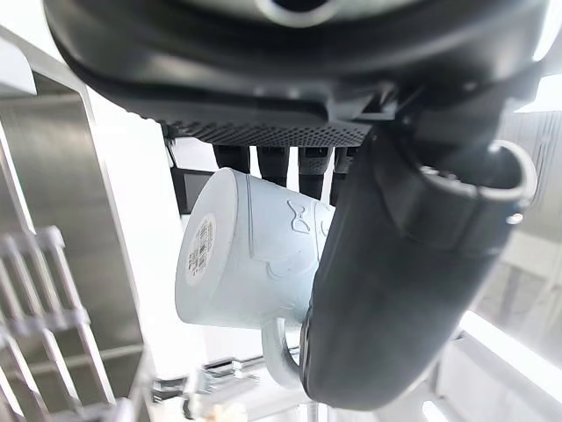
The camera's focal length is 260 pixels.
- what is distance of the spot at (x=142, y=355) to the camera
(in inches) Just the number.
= 15.8
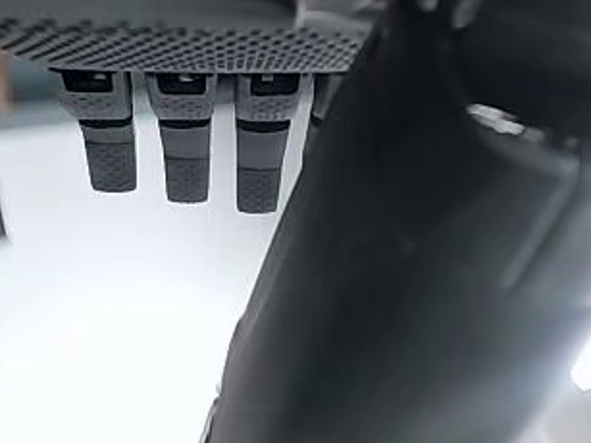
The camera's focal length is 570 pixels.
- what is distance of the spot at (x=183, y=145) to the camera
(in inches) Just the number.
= 6.5
